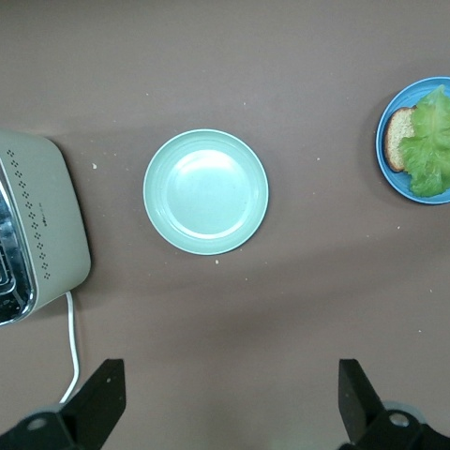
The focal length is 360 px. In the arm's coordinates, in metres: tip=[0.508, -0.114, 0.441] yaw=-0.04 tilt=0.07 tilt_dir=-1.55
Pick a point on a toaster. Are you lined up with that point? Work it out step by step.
Toaster: at (42, 234)
Where the gripper would land: (248, 223)
Error right in the picture ≈ -0.266 m
Error up in the picture ≈ 0.010 m (measured parallel to the ground, though from here the point appears below the landing spot)
Picture right, in the arm's axes = (cos(yaw), sin(yaw)) = (cos(-0.04), sin(-0.04)) = (0.999, -0.040)
Picture up, in the arm's axes = (-sin(yaw), cos(yaw)) = (0.040, 0.999)
Move = error right × picture right + error up × picture up = -0.266 × (0.999, -0.040) + 0.010 × (0.040, 0.999) = (-0.265, 0.021) m
Goal = tip + move = (0.508, -0.114) + (-0.265, 0.021) = (0.243, -0.093) m
Distance to move = √((-0.265)² + 0.021²) = 0.266 m
Lined up (within 0.02 m)? 0.266 ≥ 0.02, so no
